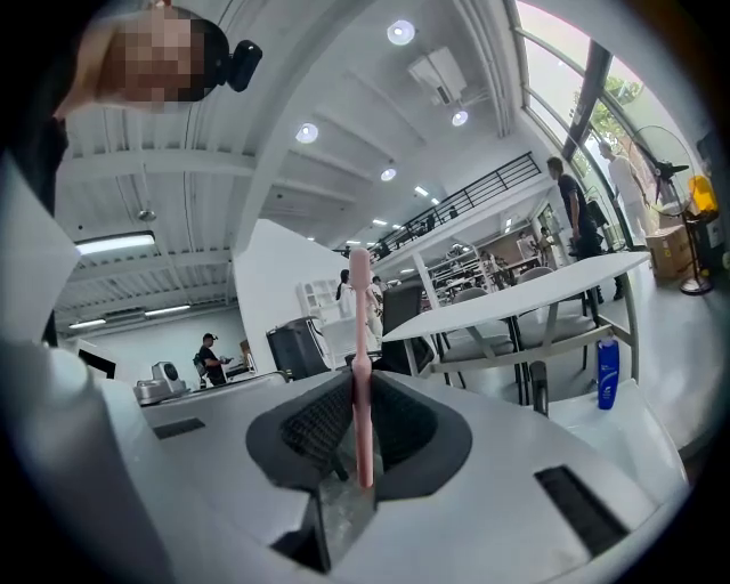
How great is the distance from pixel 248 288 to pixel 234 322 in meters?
2.791

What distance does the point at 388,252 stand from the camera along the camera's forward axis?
749.3 centimetres

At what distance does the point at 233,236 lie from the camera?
6.787 ft

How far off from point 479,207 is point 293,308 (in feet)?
19.217

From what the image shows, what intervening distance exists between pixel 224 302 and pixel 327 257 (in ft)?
10.907

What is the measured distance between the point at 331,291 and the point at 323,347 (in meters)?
1.987

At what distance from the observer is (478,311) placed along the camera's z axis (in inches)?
25.17

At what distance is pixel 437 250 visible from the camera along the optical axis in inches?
246.85

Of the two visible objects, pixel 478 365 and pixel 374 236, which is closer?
pixel 478 365

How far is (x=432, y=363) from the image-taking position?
38.89 inches

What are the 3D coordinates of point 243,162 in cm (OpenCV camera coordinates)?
(-110.2, -113.9, 114.9)

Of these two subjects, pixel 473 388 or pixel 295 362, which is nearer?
pixel 473 388

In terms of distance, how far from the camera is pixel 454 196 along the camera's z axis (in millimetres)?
5124

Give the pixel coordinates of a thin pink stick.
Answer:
(358, 341)

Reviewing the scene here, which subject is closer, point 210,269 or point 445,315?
point 445,315

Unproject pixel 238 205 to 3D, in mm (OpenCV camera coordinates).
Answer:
(-1485, -970, 1636)

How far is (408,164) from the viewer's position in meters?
5.669

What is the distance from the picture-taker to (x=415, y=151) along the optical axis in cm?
534.9
